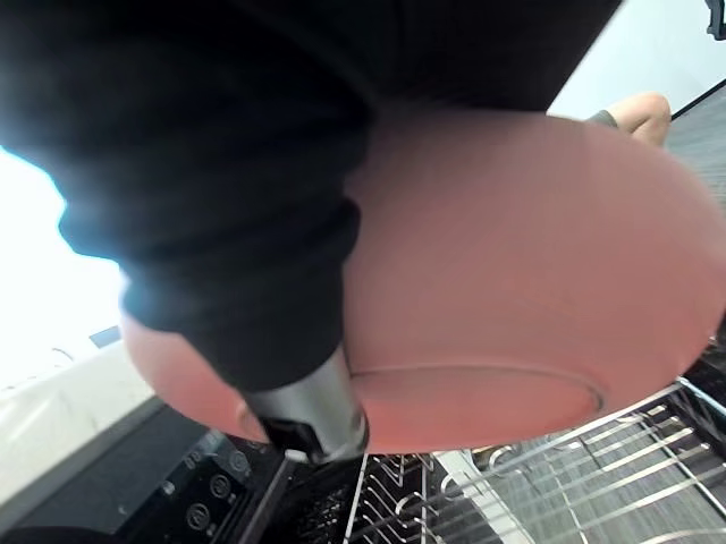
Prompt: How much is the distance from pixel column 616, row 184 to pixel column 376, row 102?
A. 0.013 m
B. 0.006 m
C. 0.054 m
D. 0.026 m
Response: C

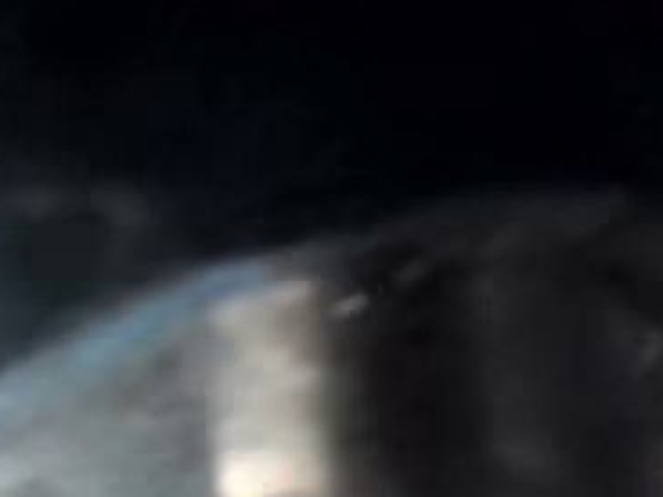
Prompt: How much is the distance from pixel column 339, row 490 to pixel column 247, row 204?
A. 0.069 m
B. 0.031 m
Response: B

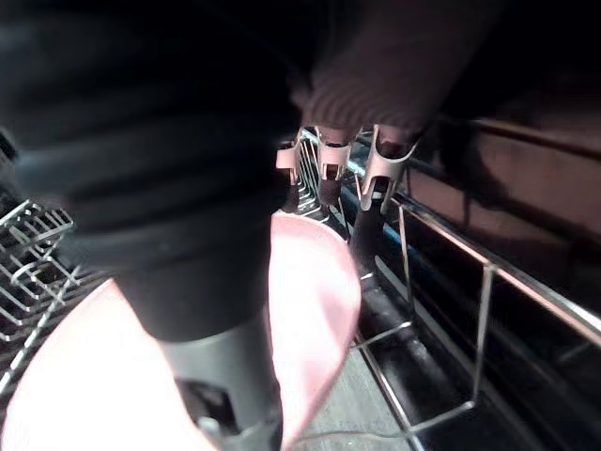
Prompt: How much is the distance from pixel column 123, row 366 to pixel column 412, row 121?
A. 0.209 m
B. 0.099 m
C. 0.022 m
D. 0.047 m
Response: A

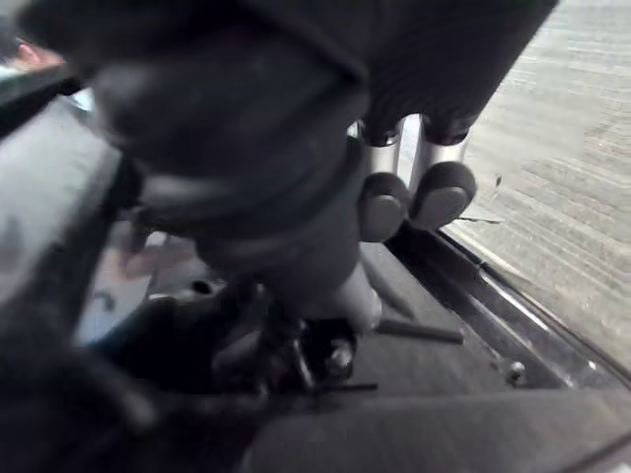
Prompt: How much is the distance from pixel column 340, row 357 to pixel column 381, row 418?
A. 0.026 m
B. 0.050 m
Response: A

